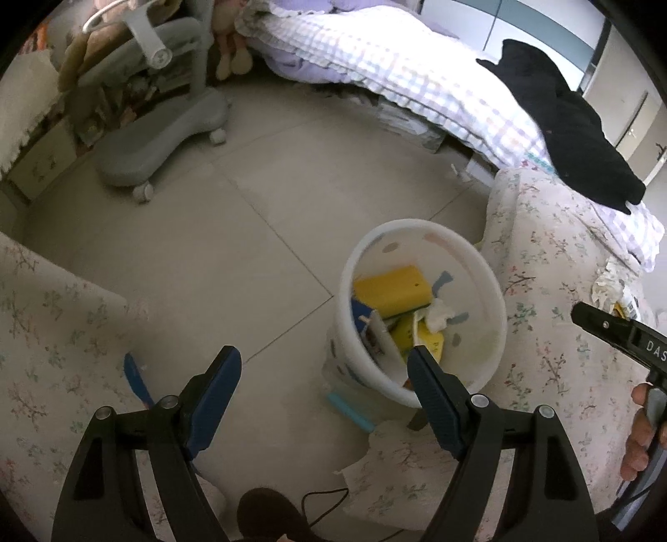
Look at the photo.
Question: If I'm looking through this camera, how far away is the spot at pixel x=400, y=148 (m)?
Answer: 0.782 m.

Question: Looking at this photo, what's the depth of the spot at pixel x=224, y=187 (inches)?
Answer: Approximately 24.6 in.

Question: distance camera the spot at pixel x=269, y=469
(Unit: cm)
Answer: 36.1 cm, roughly.

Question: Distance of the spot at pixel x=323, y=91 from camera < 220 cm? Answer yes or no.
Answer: yes

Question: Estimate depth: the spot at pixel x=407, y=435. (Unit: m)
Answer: 0.276 m, roughly.

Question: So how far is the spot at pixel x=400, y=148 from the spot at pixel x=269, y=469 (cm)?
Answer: About 97.2 cm, straight-line.

